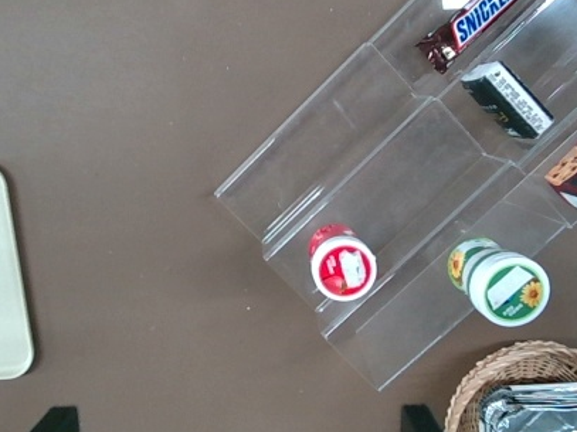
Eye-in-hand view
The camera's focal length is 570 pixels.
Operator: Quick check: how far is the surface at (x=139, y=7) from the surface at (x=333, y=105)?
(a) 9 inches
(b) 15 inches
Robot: a
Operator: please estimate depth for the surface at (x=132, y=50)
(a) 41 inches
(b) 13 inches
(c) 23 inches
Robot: c
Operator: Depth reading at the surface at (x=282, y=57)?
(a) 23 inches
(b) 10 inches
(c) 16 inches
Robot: a
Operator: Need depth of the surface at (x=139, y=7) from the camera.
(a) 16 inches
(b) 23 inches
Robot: b
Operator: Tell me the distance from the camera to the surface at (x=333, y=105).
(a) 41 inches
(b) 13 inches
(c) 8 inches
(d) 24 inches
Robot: d
